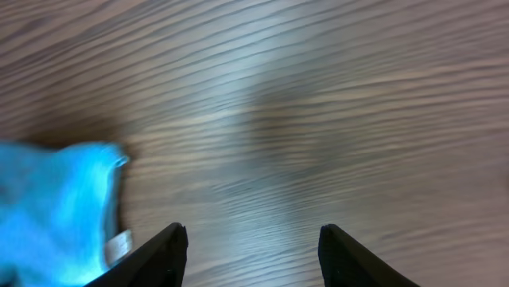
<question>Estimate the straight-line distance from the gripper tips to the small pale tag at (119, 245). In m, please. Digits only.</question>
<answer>0.248</answer>
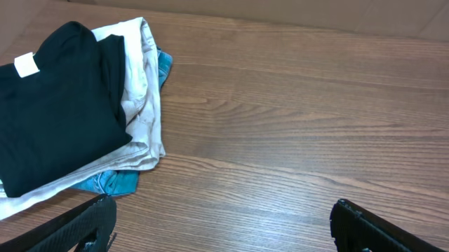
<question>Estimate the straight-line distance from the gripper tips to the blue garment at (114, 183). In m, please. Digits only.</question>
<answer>0.291</answer>
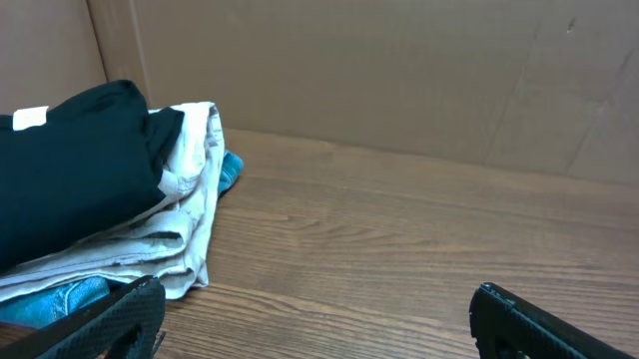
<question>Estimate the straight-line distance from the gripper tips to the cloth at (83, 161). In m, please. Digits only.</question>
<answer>0.221</answer>
